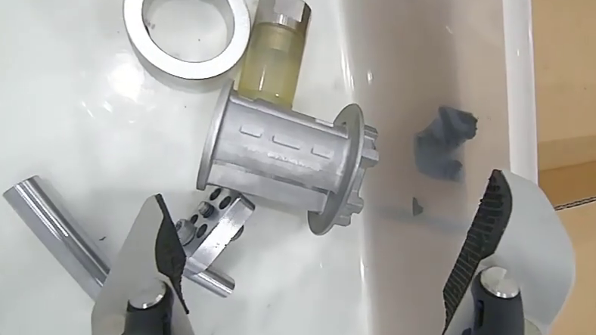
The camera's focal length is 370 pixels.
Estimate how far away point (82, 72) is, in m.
0.146
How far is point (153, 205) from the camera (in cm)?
11.4
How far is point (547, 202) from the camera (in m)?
0.097
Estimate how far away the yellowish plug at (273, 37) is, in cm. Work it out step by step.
Physical span ≈ 2.3 cm
Opposite edges: (251, 31), (304, 46)
Span in the image = √((304 − 251)² + (46 − 31)²) = 55 px
Distance = focal length × physical span / span in the image = 370 × 2.3 / 55 = 15.5 cm
